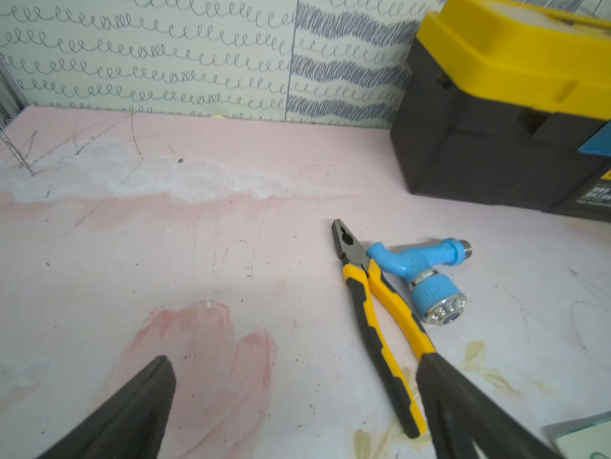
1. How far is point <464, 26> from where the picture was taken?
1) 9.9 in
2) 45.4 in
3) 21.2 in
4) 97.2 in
1
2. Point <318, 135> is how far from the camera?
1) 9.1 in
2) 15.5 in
2
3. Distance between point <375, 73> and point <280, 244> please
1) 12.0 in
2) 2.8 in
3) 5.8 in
1
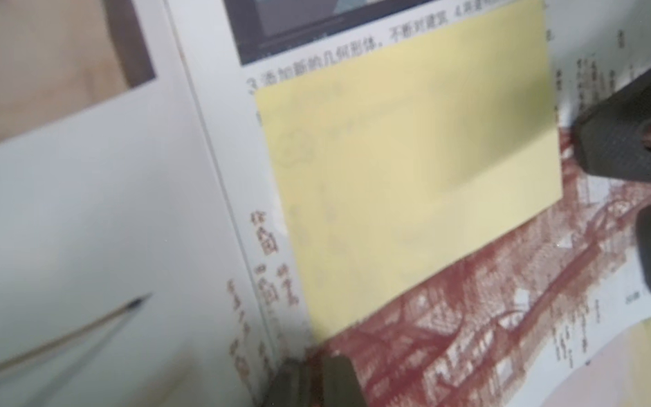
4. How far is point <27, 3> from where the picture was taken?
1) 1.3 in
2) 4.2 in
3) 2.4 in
3
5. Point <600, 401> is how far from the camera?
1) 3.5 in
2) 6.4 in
2
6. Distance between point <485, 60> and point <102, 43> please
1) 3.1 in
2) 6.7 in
1
